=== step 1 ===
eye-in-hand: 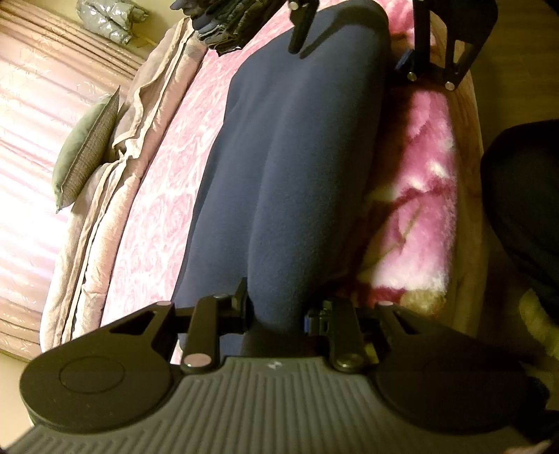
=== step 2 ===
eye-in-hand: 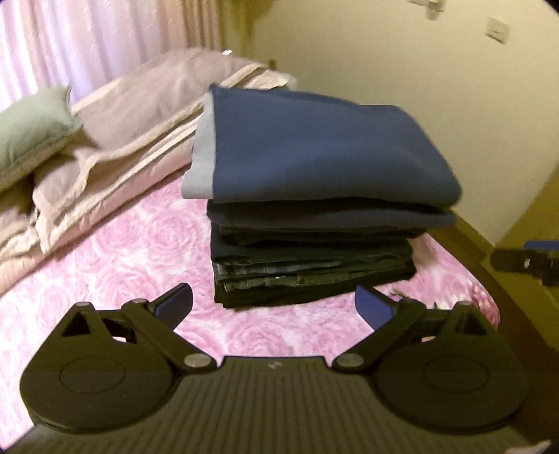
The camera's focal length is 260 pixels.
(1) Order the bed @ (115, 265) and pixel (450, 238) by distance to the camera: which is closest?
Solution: the bed @ (115, 265)
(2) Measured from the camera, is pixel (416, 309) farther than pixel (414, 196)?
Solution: no
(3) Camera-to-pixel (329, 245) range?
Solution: about 14.2 in
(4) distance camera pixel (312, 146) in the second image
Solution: about 10.9 in
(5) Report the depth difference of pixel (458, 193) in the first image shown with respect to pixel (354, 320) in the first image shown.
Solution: about 1.8 in
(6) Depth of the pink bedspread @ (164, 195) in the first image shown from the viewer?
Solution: about 18.5 in
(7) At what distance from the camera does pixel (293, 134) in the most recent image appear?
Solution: about 11.5 in
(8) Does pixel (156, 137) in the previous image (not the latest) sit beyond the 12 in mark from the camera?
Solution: yes
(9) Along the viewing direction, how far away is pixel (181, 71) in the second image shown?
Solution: about 24.2 in
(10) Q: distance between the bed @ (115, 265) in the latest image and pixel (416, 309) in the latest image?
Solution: about 21.2 in
